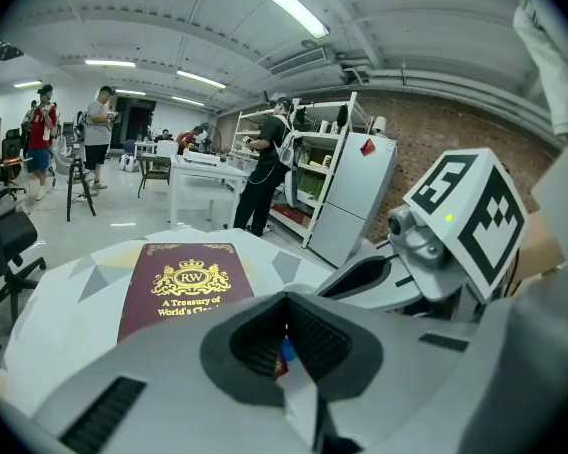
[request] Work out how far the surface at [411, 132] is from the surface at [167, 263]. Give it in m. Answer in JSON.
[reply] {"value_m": 2.44}
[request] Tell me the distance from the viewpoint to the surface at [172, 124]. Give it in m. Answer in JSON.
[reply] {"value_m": 4.13}
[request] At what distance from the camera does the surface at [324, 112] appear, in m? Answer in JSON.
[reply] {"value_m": 1.70}
